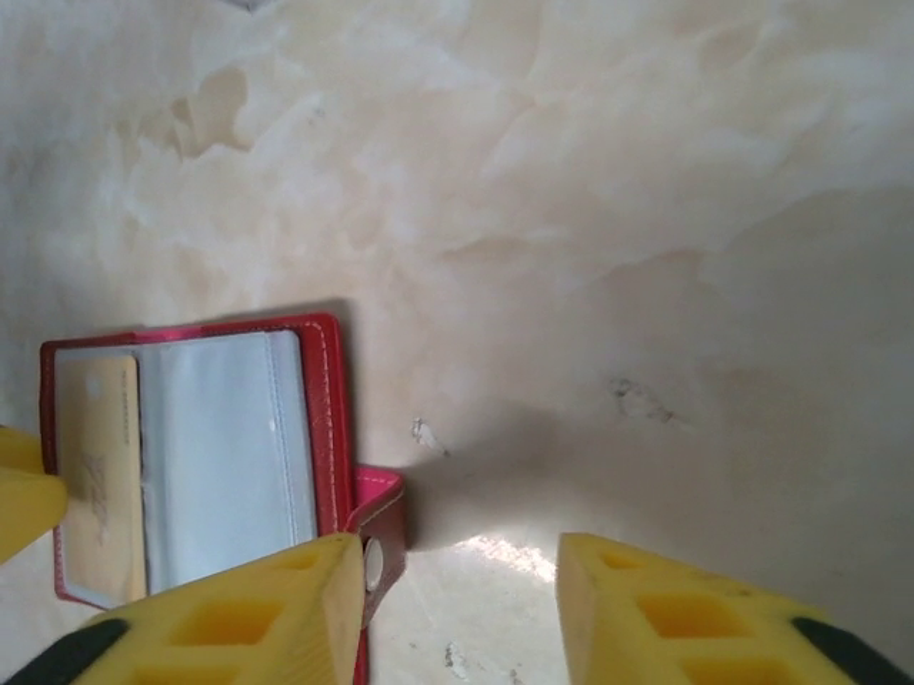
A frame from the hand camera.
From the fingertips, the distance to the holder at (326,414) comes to 6.7 centimeters.
